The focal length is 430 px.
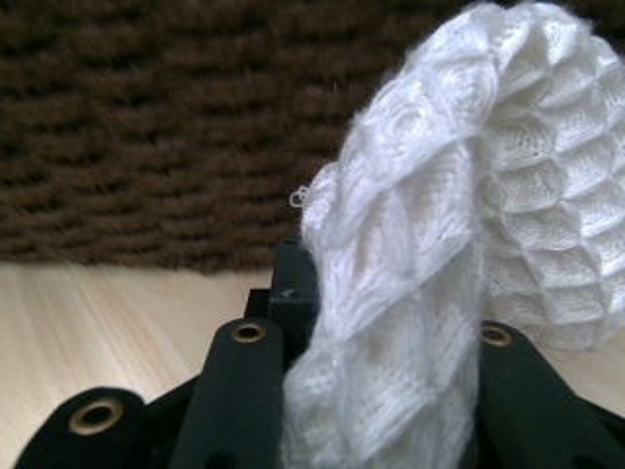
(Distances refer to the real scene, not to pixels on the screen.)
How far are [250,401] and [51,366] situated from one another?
0.135 m

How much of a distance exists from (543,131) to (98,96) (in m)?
0.106

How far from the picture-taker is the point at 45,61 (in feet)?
0.334

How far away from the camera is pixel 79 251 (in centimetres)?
16.4

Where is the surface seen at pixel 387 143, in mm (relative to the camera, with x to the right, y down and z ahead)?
(11, -13, 62)

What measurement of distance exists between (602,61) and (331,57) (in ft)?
0.184

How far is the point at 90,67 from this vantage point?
0.104 meters

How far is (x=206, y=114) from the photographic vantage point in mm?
117

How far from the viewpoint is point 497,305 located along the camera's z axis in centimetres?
10.2

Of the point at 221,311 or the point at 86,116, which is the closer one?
the point at 86,116

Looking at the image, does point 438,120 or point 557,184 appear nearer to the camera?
point 438,120

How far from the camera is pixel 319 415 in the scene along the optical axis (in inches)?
2.38

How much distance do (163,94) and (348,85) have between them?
1.93 inches

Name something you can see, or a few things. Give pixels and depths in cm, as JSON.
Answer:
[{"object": "cloth", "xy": [514, 184], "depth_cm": 8.8}]

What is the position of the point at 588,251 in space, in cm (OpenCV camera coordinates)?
(5.9, 0.4, 9.1)

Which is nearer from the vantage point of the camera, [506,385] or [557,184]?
[506,385]

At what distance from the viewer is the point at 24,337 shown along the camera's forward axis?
0.165 m

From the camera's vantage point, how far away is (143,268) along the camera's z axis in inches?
7.12
